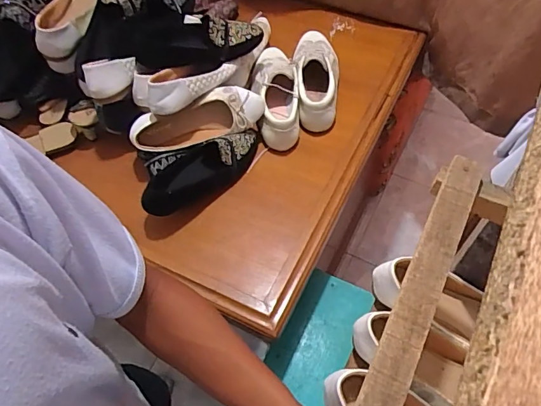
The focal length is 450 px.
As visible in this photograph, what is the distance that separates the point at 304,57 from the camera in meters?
0.883

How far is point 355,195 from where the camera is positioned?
158.0 cm

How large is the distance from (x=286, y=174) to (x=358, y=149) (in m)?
0.143

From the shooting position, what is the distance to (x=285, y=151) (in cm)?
84.2

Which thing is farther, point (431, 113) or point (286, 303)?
point (431, 113)

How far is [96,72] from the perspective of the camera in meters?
0.735

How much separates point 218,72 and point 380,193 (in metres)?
0.978

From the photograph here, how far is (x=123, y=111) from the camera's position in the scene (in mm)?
839

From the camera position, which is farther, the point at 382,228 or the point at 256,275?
the point at 382,228

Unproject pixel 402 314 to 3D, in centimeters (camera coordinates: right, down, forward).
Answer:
(10.5, 8.9, 35.6)

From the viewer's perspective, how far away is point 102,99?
77.3cm

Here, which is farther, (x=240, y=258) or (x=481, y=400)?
(x=240, y=258)

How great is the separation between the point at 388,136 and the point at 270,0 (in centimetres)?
53.2

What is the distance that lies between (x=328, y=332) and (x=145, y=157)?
0.448 metres

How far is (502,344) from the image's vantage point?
0.095m

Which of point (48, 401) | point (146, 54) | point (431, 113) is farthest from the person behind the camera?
point (431, 113)

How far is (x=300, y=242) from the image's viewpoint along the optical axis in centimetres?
73.2

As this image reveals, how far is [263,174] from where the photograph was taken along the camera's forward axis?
82.3cm

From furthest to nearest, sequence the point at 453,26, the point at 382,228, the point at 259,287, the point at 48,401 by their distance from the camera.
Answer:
the point at 382,228 > the point at 453,26 > the point at 259,287 > the point at 48,401

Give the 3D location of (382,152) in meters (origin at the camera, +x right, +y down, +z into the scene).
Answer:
(0.362, -0.163, 1.445)

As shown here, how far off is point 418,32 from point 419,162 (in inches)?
33.66

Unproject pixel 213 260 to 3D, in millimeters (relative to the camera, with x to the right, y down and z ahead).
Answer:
(-91, 92, 718)

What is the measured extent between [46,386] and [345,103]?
75.1cm
